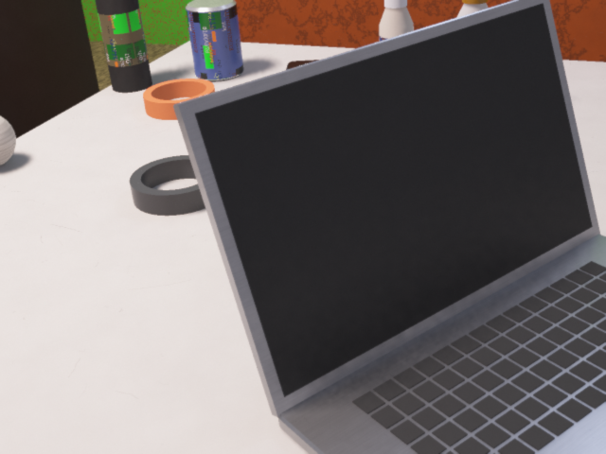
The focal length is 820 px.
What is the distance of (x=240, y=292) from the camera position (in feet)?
1.751

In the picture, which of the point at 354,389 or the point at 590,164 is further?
the point at 590,164

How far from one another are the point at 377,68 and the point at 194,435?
11.37 inches

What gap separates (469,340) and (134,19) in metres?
0.764

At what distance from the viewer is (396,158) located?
23.63 inches

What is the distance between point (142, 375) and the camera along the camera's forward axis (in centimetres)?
61.8

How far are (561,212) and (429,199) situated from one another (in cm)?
15.0

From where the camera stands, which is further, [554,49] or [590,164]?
[590,164]

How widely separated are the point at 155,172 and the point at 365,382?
16.76 inches

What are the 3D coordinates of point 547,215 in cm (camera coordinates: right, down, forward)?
(20.7, -1.0, 68.9)

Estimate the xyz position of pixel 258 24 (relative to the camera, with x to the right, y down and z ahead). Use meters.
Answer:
(-0.087, -0.391, 1.569)

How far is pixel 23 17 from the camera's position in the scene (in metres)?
1.370

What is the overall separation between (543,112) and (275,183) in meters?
0.268

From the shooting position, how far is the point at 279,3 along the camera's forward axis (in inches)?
60.23

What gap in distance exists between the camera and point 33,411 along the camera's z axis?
0.590m

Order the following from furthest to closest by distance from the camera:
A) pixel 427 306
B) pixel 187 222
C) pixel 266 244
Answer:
pixel 187 222
pixel 427 306
pixel 266 244

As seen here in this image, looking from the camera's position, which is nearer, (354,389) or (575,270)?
(354,389)

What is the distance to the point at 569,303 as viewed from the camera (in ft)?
2.088

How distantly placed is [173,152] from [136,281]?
0.948 ft

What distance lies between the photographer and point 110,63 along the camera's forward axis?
1.187m

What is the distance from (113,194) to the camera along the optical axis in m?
0.900

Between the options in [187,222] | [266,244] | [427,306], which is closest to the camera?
[266,244]

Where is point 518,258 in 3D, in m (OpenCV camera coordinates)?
(0.177, 0.026, 0.671)
